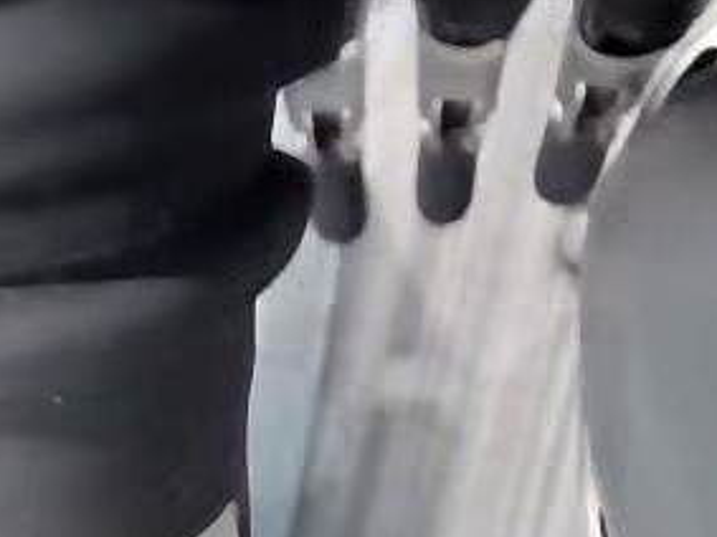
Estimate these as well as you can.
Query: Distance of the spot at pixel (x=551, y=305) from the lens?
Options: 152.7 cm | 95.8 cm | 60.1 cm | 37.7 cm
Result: 60.1 cm
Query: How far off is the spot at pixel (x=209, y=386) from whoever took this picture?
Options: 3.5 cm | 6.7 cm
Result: 6.7 cm
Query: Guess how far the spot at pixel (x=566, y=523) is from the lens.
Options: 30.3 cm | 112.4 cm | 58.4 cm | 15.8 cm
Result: 58.4 cm
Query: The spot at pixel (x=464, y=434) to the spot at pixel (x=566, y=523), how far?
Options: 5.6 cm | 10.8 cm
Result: 10.8 cm
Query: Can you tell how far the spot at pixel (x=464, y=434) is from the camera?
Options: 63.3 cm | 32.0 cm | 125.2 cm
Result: 63.3 cm
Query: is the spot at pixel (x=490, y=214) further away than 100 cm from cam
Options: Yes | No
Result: No
